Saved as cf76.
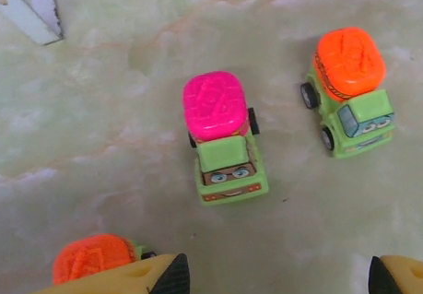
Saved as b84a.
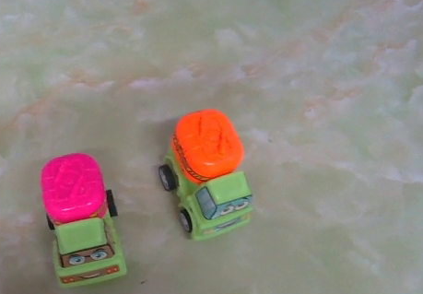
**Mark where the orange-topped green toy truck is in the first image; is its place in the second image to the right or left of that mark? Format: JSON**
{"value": "left"}

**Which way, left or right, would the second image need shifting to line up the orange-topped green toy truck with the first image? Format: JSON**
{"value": "right"}

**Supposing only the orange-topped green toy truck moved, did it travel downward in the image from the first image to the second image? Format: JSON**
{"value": "yes"}

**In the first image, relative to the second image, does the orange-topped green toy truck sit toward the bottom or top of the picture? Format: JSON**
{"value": "top"}

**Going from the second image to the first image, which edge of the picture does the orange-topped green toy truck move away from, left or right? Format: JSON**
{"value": "left"}

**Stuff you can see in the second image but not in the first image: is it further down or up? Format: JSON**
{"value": "up"}

